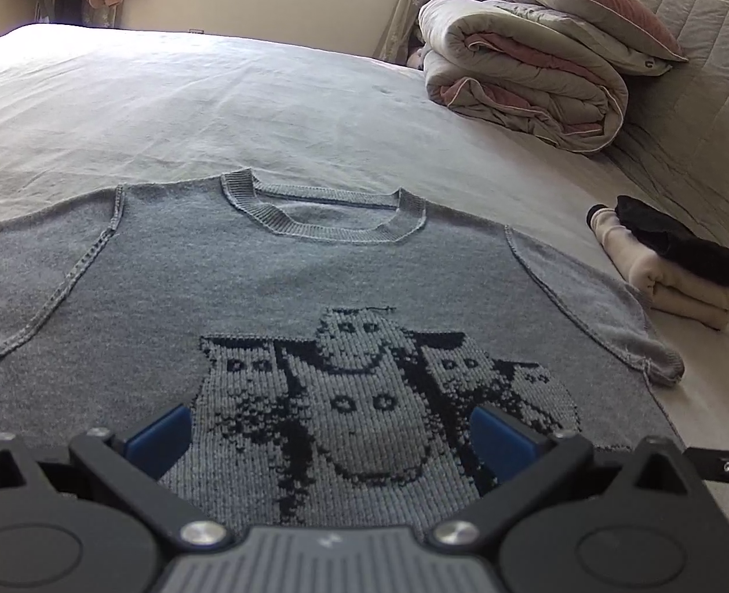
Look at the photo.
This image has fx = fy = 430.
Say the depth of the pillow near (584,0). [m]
around 0.716 meters
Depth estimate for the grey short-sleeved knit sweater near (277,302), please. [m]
around 0.265 meters
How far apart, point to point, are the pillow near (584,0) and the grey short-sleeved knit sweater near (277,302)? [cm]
around 98.5 centimeters
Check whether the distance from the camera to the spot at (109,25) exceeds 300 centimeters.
no
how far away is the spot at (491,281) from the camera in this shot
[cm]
around 35.4 centimeters
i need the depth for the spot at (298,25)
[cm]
around 200.0 centimeters
